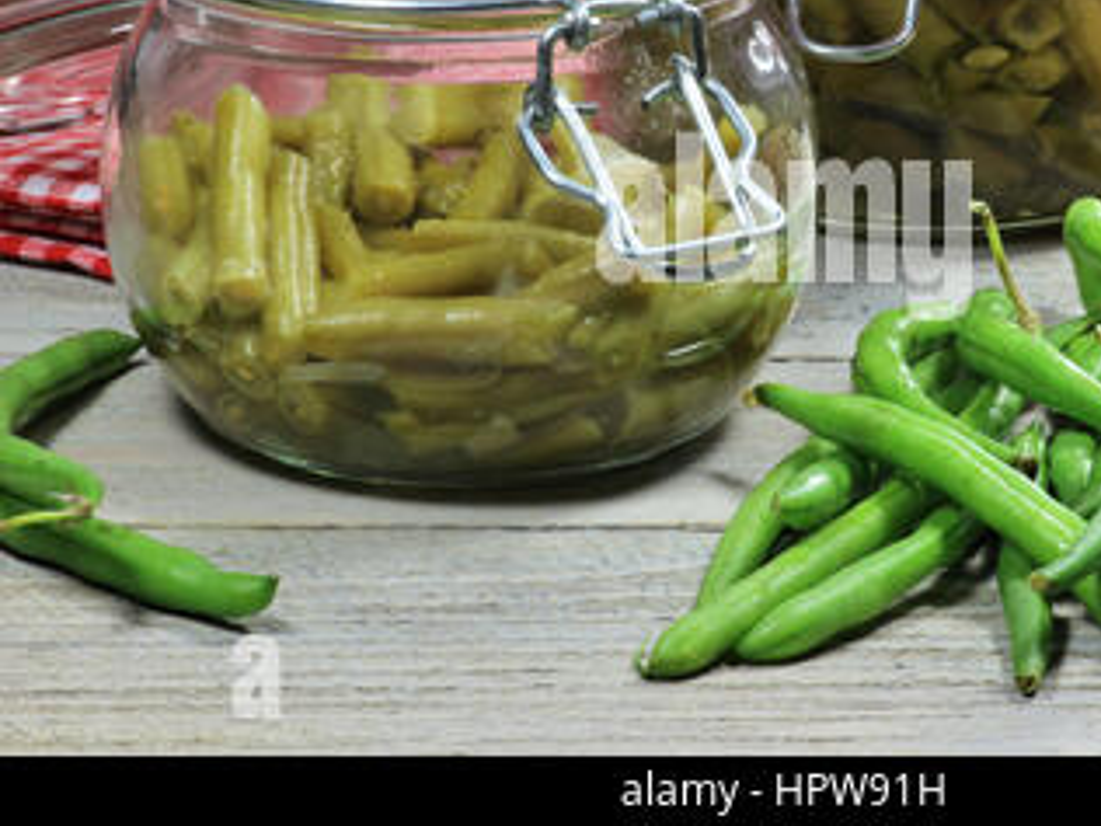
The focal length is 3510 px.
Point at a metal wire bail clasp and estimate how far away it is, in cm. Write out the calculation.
Position in the image: (702, 116)
Edges: (562, 19), (743, 266)
Span in the image = sqrt((743 - 562)^2 + (266 - 19)^2) = 306 px
Actual span: about 4.8 cm
Distance from the camera = focal length * actual span / span in the image = 3510 * 4.8 / 306 = 55.1 cm
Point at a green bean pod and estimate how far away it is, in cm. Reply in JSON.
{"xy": [949, 479], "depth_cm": 54.9}
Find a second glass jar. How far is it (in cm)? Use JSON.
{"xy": [1033, 5], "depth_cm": 64.5}
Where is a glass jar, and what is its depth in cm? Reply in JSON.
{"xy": [461, 127], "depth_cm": 56.0}
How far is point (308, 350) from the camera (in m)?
0.554
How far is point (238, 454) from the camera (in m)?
0.593
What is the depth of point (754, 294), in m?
0.577
